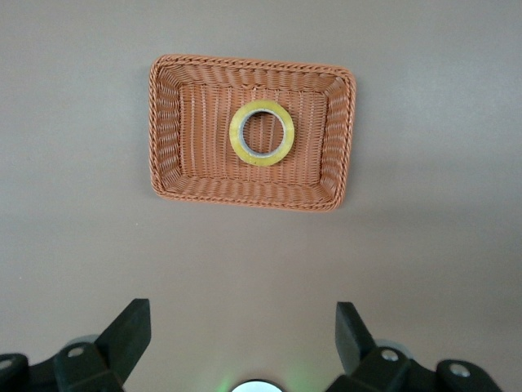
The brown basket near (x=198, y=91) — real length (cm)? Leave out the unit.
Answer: 34.4
